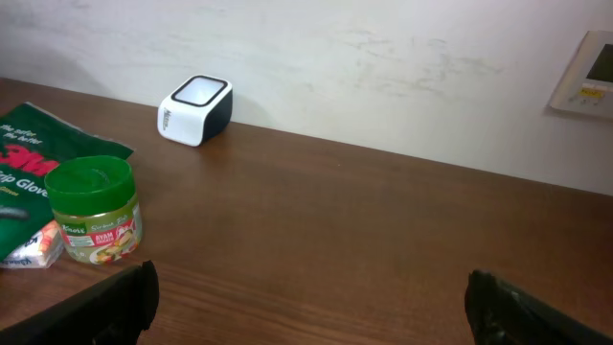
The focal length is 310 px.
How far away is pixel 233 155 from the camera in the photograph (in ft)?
1.713

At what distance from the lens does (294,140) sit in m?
0.607

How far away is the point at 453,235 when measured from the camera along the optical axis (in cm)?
41.8

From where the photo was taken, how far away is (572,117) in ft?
1.788

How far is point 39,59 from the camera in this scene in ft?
2.149

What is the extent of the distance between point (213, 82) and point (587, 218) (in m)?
0.680

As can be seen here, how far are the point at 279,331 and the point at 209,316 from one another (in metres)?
0.061

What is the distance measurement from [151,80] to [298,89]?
0.307 m

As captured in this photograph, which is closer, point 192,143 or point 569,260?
point 569,260

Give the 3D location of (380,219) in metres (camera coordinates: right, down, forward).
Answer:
(0.105, 0.066, 0.424)

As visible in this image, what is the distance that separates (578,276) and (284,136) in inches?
19.26

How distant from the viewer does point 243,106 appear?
2.075ft

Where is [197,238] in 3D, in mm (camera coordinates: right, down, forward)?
(-117, 74, 344)

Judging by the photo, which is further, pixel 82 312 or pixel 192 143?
pixel 192 143

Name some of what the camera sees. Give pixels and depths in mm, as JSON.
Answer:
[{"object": "jar", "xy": [93, 209], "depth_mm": 262}, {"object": "wall panel", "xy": [586, 72], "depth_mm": 505}]

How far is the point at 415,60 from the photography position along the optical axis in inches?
21.34

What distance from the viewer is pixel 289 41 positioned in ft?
1.837

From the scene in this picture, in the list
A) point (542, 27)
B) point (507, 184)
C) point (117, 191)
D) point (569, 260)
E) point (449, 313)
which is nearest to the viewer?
point (117, 191)
